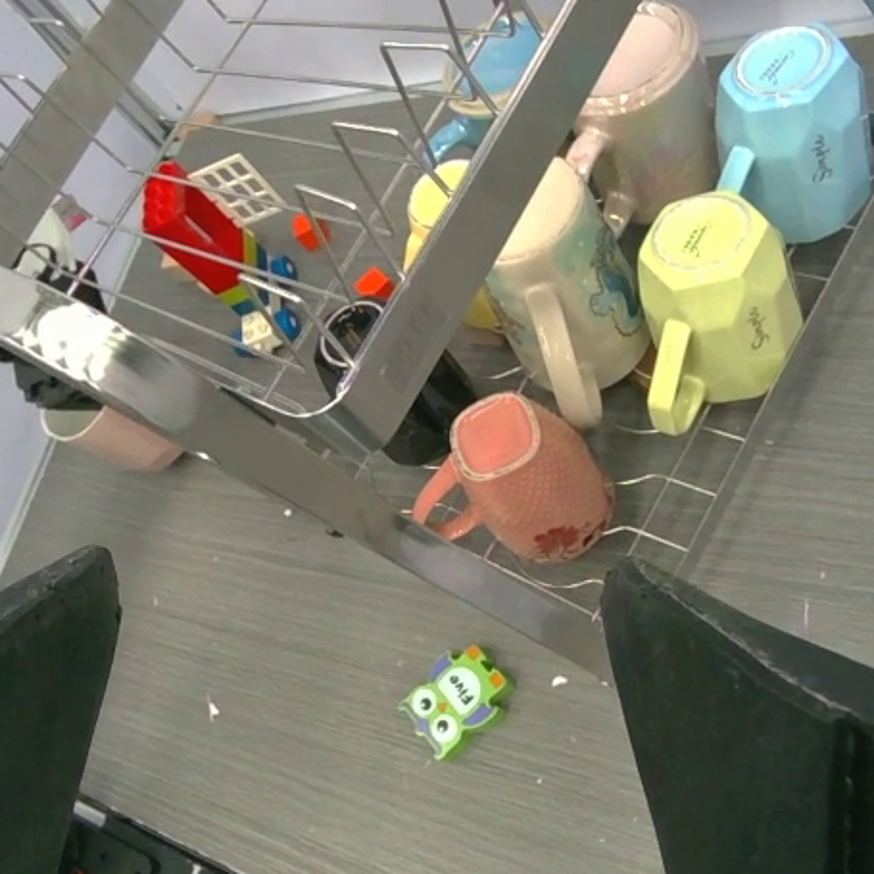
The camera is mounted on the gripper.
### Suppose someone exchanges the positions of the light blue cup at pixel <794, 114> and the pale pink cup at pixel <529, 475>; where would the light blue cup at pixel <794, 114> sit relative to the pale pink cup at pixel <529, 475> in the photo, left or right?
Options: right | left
left

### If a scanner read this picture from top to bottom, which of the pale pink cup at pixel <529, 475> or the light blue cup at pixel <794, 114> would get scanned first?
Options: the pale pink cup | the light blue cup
the light blue cup

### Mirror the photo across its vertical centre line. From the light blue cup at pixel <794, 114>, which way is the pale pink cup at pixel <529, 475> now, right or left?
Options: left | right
right

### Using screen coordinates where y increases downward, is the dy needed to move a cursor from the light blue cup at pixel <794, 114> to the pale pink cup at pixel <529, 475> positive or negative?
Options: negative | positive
positive

